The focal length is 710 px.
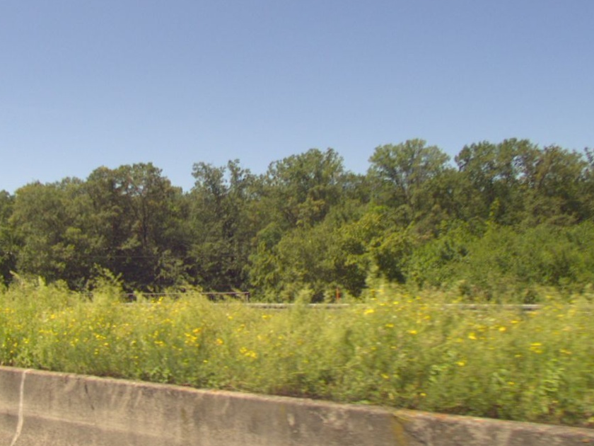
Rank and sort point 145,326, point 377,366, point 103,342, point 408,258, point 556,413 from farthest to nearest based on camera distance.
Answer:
point 408,258, point 145,326, point 103,342, point 377,366, point 556,413

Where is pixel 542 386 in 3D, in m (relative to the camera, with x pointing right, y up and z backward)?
(1.20, -0.81, -3.86)

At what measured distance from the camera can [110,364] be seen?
210 inches

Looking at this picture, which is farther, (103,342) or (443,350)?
(103,342)

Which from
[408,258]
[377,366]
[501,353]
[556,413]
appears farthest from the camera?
[408,258]

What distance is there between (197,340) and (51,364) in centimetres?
181

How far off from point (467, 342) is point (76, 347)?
10.8 feet

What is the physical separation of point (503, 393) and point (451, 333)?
0.87m

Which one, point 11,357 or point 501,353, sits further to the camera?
point 11,357

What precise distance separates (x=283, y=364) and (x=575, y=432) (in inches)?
78.3

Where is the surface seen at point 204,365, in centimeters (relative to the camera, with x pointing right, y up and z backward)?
(-64, -96, -486)

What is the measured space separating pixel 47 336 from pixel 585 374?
454cm

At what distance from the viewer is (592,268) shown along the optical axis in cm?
2534

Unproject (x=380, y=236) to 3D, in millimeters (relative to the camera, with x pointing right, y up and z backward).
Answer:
(3592, -664, -33654)

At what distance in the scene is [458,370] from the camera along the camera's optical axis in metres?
4.14

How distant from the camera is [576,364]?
4.01m

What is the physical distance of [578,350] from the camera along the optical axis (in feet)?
13.8

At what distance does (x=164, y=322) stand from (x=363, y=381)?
1899 mm

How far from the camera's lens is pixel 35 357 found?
592 cm

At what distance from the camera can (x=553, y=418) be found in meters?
3.95

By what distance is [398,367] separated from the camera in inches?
181

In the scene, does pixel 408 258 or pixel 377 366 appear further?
pixel 408 258

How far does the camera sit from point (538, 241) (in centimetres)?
3059
